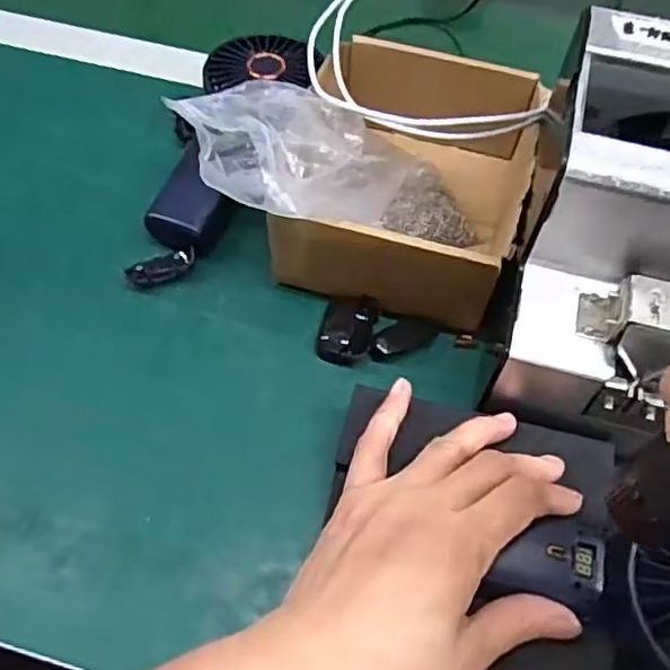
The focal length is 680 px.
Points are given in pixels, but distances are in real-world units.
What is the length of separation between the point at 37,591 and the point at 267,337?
182 mm

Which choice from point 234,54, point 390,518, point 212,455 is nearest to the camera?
point 390,518

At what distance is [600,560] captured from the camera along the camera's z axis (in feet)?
0.996

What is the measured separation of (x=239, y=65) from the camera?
48.5 centimetres

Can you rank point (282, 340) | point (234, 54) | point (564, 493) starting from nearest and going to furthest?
point (564, 493) < point (282, 340) < point (234, 54)

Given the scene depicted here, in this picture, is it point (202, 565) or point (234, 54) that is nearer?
point (202, 565)

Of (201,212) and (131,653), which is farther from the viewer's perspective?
(201,212)

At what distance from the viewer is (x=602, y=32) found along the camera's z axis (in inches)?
13.29

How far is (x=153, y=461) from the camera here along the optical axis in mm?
367

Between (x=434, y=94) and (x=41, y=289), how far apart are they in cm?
30.1

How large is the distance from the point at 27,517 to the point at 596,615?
280 mm

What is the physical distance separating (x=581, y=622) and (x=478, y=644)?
5.4 centimetres

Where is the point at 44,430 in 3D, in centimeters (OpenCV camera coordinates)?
(-16.3, 5.3, 38.2)

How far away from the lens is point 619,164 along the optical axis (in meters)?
0.291

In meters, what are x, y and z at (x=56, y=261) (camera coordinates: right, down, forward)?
(-0.184, -0.049, 0.452)

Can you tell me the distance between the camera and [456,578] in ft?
0.865

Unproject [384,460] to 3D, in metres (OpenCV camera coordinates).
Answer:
(0.023, 0.058, 0.317)

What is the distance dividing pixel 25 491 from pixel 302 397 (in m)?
0.156

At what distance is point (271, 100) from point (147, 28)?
43.33 inches

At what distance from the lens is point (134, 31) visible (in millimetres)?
1323

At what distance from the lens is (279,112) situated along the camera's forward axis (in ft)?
1.293

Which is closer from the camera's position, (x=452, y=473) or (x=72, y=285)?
(x=452, y=473)

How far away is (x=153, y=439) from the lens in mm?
373
